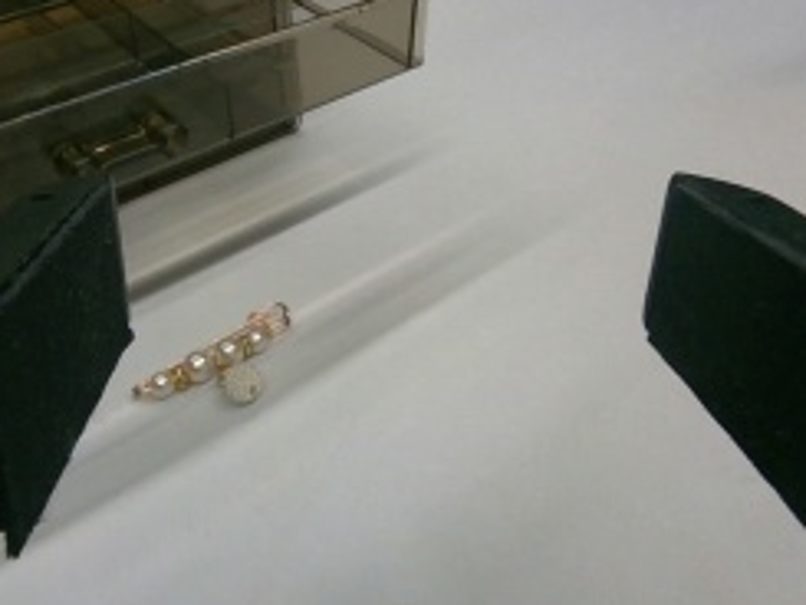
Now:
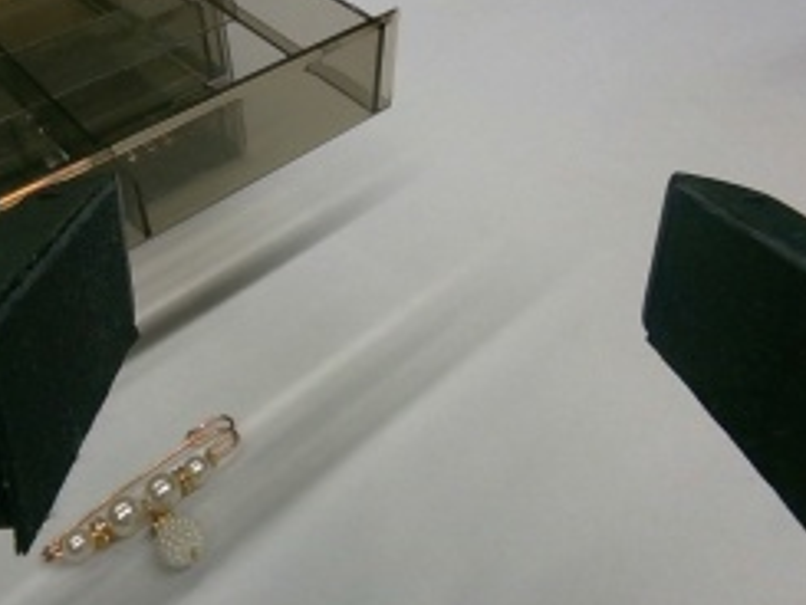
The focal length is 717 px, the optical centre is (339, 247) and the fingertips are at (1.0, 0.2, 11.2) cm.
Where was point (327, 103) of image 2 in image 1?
[368, 60]
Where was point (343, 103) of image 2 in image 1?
[382, 60]
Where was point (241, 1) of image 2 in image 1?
out of view
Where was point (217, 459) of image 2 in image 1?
[272, 334]
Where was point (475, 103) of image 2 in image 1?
[500, 98]
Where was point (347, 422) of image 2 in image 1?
[380, 315]
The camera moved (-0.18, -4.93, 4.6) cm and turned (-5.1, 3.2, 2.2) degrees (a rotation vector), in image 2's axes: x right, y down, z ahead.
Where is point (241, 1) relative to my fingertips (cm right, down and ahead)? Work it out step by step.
Match in image 1: out of view, so can't triangulate
Depth ~ 22.3 cm
Right of the camera = (x - centre x) * depth / focal length = (241 - 339) * 22.3 / 717 = -3.0 cm
Down from the camera = (y - centre y) * depth / focal length = (1 - 247) * 22.3 / 717 = -7.7 cm
From the fingertips = (right, down, depth) - fingertips = (-3.0, -7.7, 22.3) - (1.0, 0.2, 11.2) = (-4.0, -7.9, 11.1) cm
Would closing now pinch that exact spot? no
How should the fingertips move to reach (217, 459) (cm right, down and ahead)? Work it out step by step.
Match in image 1: (272, 334)
Lens distortion: small
Corrected for the turn = (272, 334) rotated by (5.1, -3.2, -2.2) degrees = (234, 273)
Shift in y = 273 - 459 = -186 px
Pixels from centre = 273 - 247 = 26 px
Depth = (focal length * move down - pixels from centre * move ahead) / shift = (717 * (-4.93) - 26 * 4.6) / (-186) = (-3534.81 - 119.6) / (-186) = -3654.41 / (-186) = 19.6 cm
Right of the camera = (x - centre x) * depth / focal length = (217 - 339) * 19.6 / 717 = -3.3 cm
Down from the camera = (y - centre y) * depth / focal length = (459 - 247) * 19.6 / 717 = 5.8 cm
From the fingertips = (right, down, depth) - fingertips = (-3.3, 5.8, 19.6) - (1.0, 0.2, 11.2) = (-4.3, 5.6, 8.4) cm
Would closing now pinch that exact spot? no
